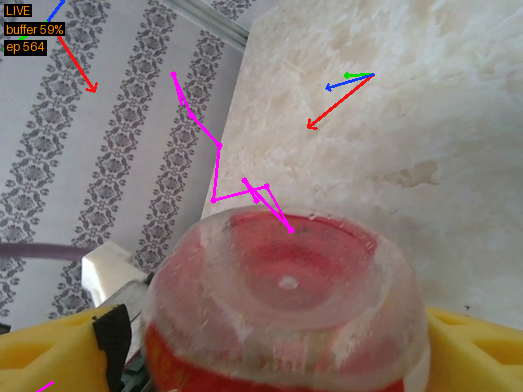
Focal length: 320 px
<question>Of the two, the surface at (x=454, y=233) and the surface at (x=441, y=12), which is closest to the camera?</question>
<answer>the surface at (x=454, y=233)</answer>
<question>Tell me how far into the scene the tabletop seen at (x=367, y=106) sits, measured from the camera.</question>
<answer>40.4 cm</answer>
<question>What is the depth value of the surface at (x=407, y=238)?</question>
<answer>31.4 cm</answer>
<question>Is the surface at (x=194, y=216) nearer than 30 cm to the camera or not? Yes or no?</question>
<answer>no</answer>
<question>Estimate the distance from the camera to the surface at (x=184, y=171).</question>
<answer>78.7 cm</answer>
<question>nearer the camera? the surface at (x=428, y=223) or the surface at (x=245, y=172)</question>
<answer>the surface at (x=428, y=223)</answer>
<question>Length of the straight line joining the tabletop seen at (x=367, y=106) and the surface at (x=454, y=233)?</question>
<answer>19.6 cm</answer>
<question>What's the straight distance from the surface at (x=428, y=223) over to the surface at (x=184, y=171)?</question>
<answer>60.3 cm</answer>
